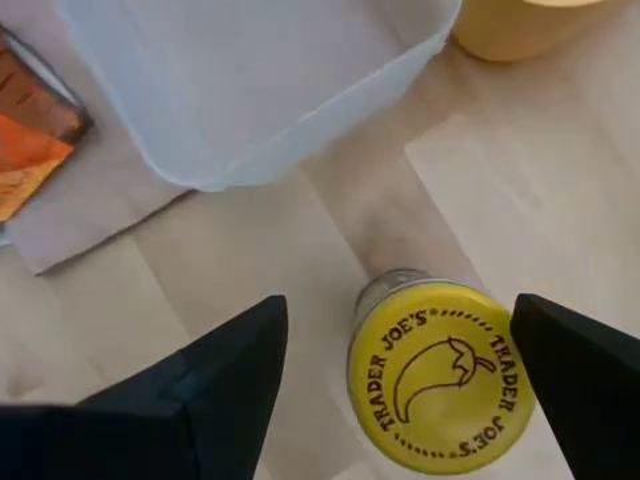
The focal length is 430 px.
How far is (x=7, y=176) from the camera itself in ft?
0.726

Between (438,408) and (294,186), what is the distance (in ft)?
0.457

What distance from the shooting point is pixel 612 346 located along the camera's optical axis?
0.229 ft

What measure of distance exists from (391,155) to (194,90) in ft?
0.340

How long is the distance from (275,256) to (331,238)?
0.029m

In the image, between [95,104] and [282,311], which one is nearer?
[282,311]

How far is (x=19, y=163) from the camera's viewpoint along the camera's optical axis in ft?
0.724

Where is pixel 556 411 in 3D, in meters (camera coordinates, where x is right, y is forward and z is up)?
(0.048, 0.083, -0.035)

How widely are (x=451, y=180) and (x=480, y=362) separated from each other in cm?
12.4

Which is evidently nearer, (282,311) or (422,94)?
(282,311)

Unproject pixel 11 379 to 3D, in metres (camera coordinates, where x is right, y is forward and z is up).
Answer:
(-0.155, 0.233, -0.071)

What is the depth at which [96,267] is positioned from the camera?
22.8 centimetres

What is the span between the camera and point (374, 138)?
211 millimetres

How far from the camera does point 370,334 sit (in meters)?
0.103

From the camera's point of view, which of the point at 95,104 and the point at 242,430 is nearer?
the point at 242,430

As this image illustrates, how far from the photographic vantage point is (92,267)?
0.228m

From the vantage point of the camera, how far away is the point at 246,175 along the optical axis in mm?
208

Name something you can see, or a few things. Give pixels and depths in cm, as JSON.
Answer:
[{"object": "bottle", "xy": [442, 378], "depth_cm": 10.1}]
